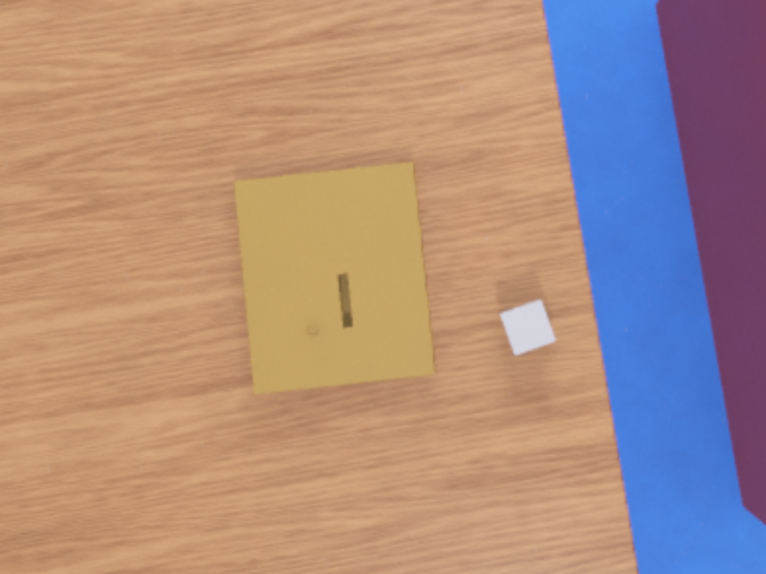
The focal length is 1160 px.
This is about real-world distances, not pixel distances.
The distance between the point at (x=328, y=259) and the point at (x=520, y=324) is 7.9 inches.
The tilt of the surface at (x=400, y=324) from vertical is 90°.
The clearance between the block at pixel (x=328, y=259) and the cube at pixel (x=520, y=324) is 2.7 inches.
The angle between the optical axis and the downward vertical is 5°.
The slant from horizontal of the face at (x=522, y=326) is 0°.
